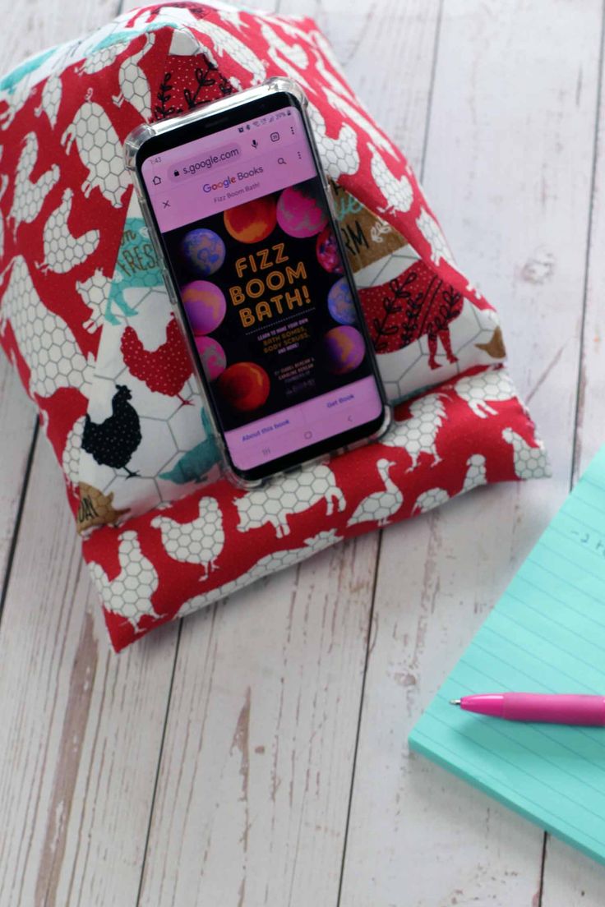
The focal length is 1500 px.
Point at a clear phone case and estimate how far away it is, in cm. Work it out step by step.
Position in the image: (171, 287)
Endpoints: (207, 106), (279, 472)
Size in pixels = sqrt((279 - 207)^2 + (472 - 106)^2) = 373 px
Actual size: about 13.7 cm
Depth = focal length * actual size / size in pixels = 1500 * 13.7 / 373 = 55.1 cm
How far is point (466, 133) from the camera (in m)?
0.674
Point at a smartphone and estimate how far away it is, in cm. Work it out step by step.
Position in the image: (259, 278)
Endpoints: (210, 103), (310, 460)
Size in pixels = sqrt((310 - 210)^2 + (460 - 103)^2) = 371 px
Actual size: about 14.1 cm
Depth = focal length * actual size / size in pixels = 1500 * 14.1 / 371 = 57.0 cm
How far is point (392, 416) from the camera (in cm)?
61.2
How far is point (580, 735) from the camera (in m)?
0.577
